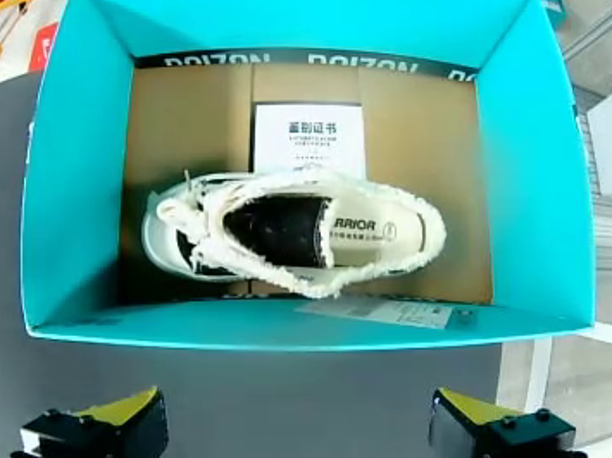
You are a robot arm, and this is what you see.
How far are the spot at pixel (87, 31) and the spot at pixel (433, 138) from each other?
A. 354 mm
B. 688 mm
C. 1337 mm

A

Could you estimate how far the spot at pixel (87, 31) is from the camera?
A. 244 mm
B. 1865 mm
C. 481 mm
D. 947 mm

A

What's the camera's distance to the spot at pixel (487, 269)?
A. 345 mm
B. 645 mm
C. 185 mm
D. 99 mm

A

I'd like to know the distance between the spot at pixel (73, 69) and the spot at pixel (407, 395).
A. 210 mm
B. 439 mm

B

